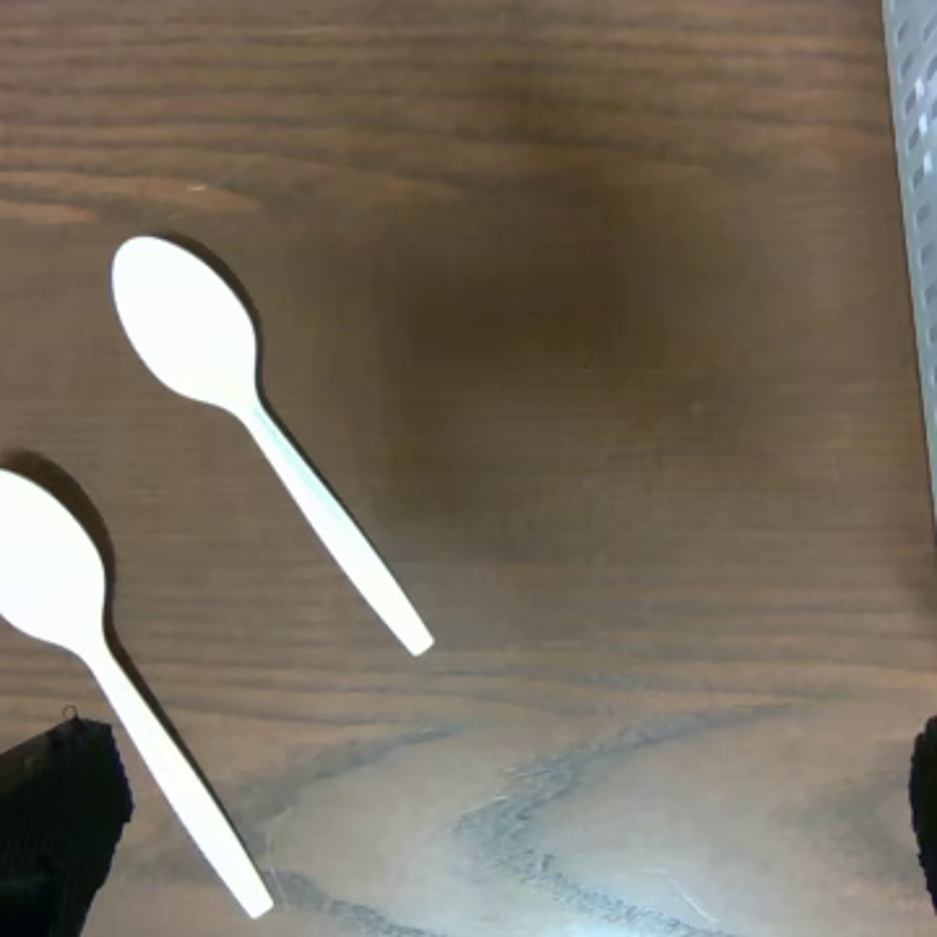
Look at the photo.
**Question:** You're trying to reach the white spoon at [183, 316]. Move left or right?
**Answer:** Left.

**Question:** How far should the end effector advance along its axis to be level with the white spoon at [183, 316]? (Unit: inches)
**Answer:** 8.5 inches.

